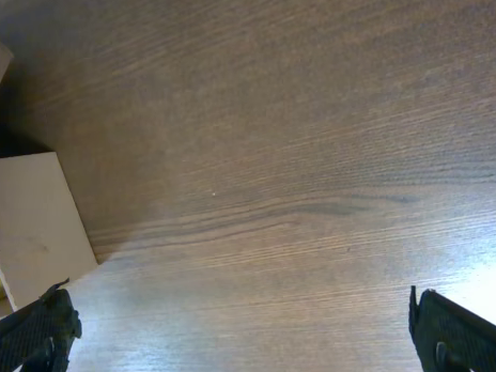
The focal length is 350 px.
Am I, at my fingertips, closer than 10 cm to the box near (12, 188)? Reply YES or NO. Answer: NO
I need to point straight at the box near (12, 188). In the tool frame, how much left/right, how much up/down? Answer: left 21.3 cm; down 6.5 cm
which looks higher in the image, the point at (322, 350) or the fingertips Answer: the fingertips
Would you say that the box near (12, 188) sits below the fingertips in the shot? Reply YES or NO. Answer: NO
